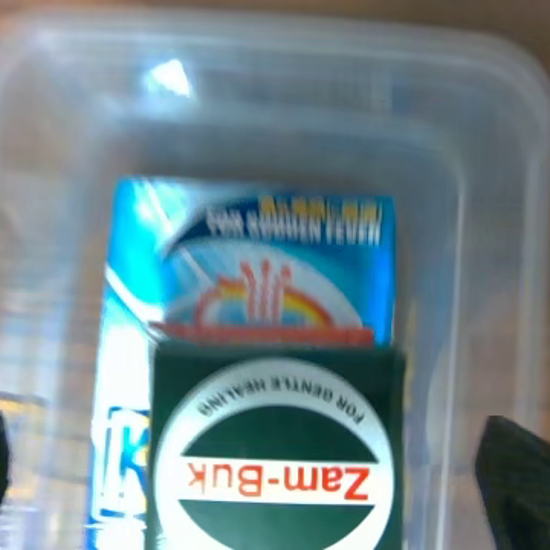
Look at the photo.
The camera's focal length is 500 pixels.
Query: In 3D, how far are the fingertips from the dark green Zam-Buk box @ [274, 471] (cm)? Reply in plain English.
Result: The gap from the gripper tips to the dark green Zam-Buk box is around 6.2 cm.
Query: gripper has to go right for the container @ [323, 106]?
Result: Yes.
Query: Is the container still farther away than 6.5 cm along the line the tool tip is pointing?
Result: Yes.
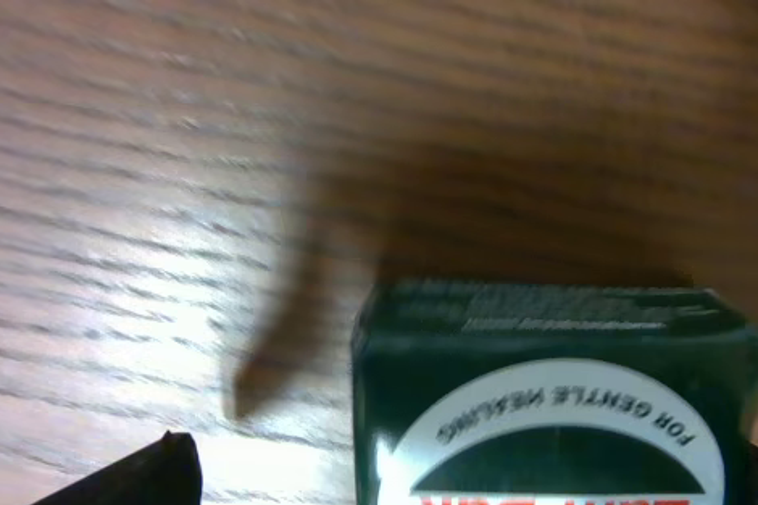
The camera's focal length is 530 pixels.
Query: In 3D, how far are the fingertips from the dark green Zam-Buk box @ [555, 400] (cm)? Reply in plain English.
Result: The gap from the gripper tips to the dark green Zam-Buk box is around 3.0 cm.
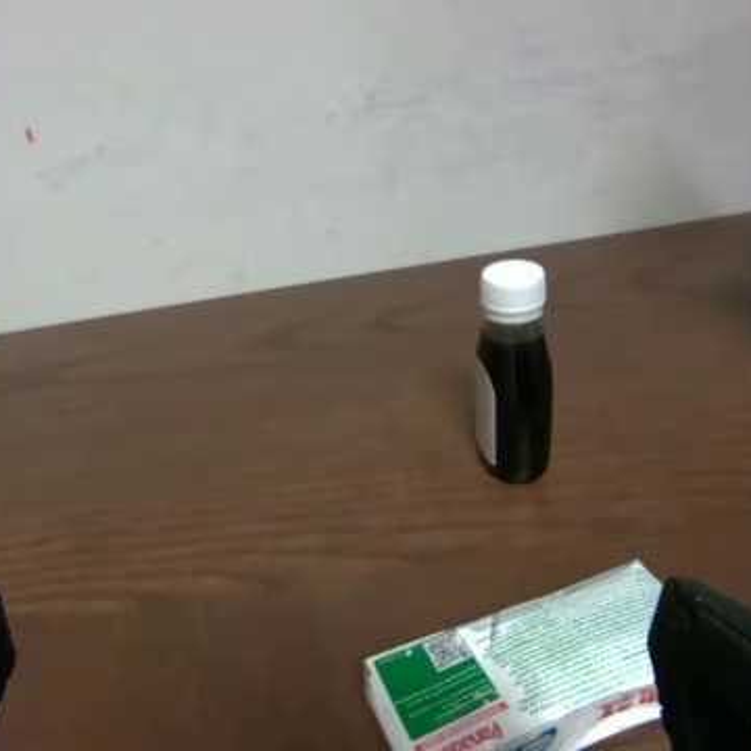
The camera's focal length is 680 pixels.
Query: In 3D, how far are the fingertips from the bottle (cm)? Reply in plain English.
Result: The gap from the gripper tips to the bottle is around 25.6 cm.
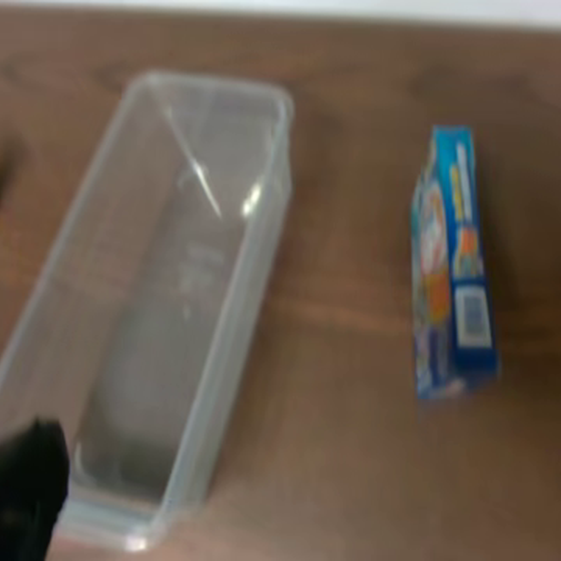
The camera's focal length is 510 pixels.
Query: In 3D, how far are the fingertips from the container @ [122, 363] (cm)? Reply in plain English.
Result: The gap from the gripper tips to the container is around 34.8 cm.
